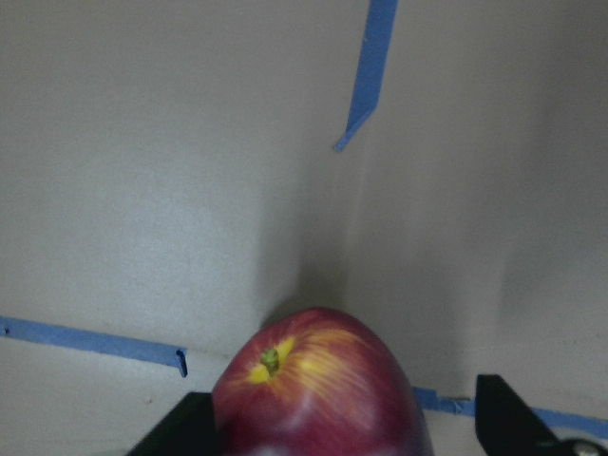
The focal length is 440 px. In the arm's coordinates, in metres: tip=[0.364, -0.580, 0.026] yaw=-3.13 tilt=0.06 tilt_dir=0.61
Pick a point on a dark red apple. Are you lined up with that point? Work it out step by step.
Dark red apple: at (315, 387)
Where the gripper would land: (338, 387)
Offset right in the image ≈ -0.007 m
Offset up in the image ≈ 0.015 m
Image right, in the arm's axes = (cos(yaw), sin(yaw)) = (cos(-3.13), sin(-3.13)) = (-1.000, -0.012)
Image up, in the arm's axes = (-sin(yaw), cos(yaw)) = (0.012, -1.000)
Move = offset right × image right + offset up × image up = -0.007 × (-1.000, -0.012) + 0.015 × (0.012, -1.000) = (0.007, -0.015) m
Target = tip + move = (0.364, -0.580) + (0.007, -0.015) = (0.371, -0.595) m
Length of the move = √(0.007² + (-0.015)²) = 0.017 m
Lined up (within 0.02 m)? 0.017 < 0.02, so yes
